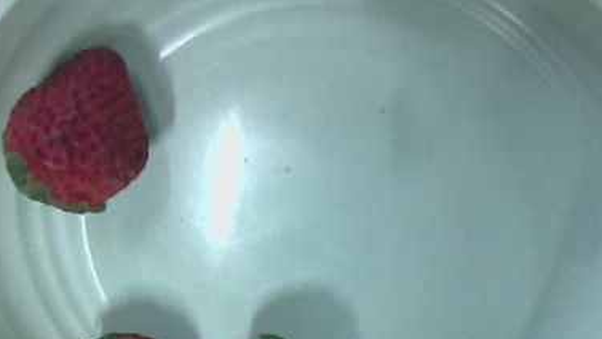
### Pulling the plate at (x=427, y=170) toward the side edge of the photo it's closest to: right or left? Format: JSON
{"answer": "right"}

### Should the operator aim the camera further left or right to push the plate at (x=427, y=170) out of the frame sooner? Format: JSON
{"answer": "left"}

